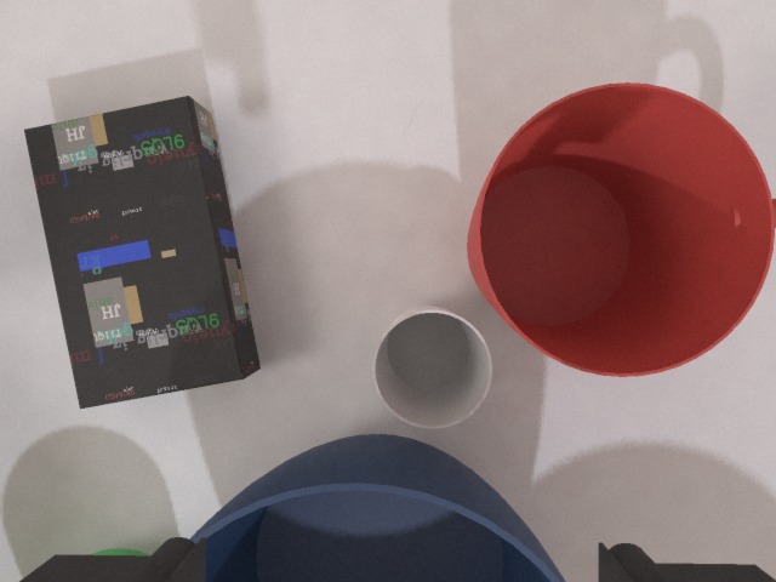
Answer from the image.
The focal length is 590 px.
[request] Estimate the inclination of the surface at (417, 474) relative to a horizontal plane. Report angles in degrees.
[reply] ~88 degrees.
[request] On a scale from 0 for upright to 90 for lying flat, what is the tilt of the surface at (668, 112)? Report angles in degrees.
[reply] ~2 degrees.
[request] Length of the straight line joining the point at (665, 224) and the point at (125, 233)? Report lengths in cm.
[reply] ~22.7 centimeters.
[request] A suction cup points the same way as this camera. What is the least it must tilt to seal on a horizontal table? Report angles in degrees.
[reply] ~3 degrees.
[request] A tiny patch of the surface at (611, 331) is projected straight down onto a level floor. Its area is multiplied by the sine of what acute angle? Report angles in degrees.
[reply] ~4 degrees.
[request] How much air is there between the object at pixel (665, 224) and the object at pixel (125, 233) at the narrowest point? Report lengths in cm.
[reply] ~10.5 centimeters.
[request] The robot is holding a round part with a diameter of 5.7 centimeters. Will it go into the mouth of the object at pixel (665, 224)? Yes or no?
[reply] Yes.
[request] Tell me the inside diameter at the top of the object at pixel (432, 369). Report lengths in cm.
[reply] ~4.2 centimeters.
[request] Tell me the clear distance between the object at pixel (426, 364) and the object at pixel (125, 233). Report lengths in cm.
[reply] ~6.0 centimeters.
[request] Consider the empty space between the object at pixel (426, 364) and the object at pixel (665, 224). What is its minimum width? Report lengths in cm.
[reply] ~1.0 centimeters.
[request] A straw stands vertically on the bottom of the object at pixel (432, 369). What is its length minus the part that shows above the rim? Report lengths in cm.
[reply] ~6.1 centimeters.
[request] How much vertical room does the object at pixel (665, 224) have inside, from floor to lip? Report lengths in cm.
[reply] ~9.8 centimeters.
